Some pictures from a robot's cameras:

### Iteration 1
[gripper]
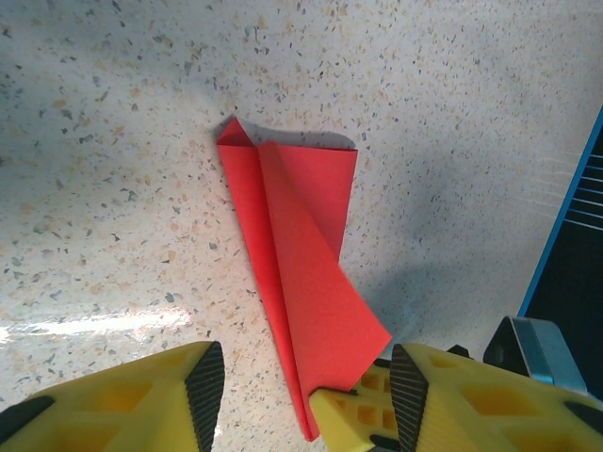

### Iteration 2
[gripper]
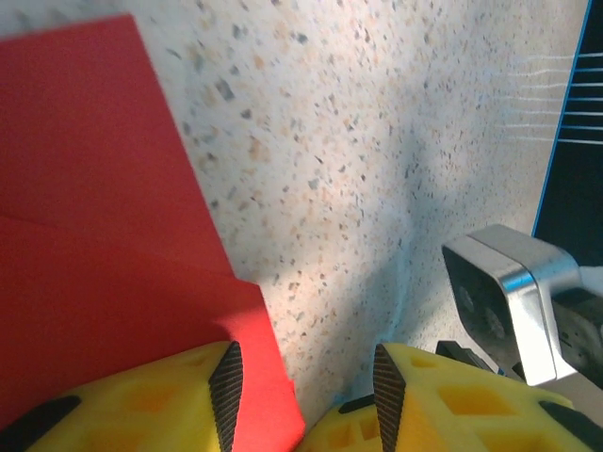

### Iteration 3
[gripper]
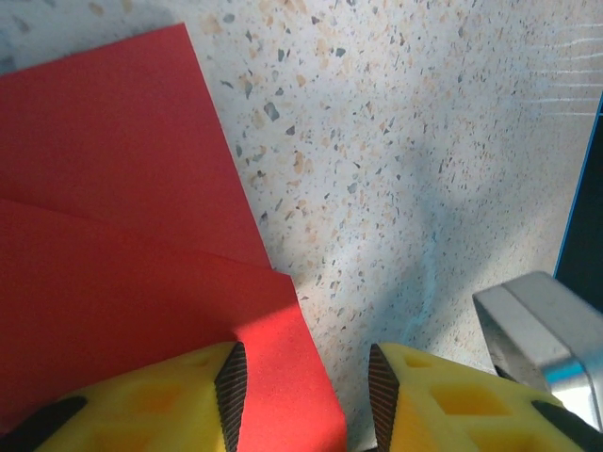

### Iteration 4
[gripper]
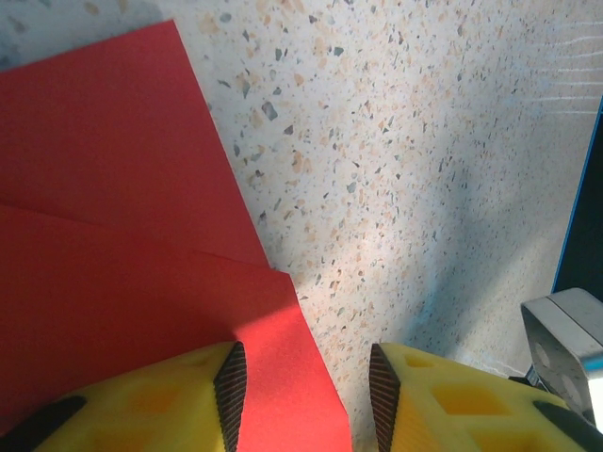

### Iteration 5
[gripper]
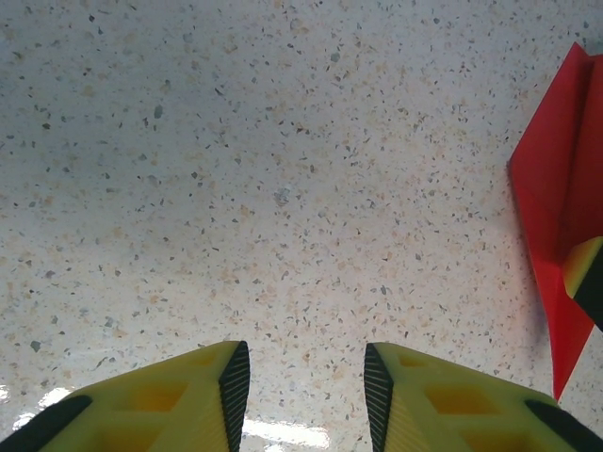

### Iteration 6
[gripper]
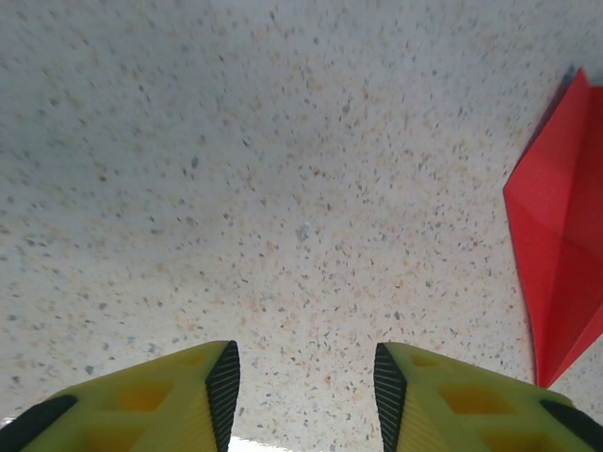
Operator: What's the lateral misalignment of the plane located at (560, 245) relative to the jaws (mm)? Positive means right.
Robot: 168
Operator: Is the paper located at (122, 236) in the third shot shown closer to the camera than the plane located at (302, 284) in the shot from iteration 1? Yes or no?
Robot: yes
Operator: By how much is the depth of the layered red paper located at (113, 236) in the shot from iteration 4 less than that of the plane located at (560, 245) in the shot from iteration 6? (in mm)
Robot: 176
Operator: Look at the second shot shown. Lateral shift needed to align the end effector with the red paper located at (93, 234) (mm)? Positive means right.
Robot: -37
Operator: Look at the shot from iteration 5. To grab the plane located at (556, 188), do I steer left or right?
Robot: right
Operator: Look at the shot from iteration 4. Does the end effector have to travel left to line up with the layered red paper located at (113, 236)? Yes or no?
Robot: yes
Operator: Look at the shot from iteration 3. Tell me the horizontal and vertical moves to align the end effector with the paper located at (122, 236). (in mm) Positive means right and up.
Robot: (-33, 41)
